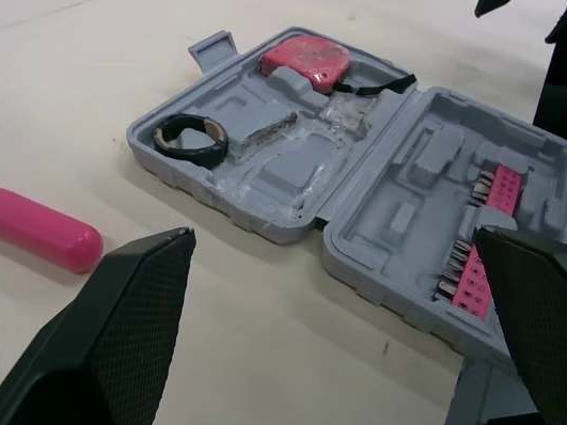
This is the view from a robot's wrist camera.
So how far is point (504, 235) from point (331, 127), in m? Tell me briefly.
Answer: 0.215 m
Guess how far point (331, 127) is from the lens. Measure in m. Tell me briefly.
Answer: 0.293 m or so.
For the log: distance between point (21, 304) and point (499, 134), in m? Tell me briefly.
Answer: Around 0.317 m, point to point.
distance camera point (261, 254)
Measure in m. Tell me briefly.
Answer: 0.223 m.
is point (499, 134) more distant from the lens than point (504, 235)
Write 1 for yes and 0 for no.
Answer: 1
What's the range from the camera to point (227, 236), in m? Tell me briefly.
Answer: Depth: 0.228 m.
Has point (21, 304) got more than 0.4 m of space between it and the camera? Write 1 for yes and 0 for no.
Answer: 0
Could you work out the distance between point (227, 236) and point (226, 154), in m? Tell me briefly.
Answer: 0.056 m
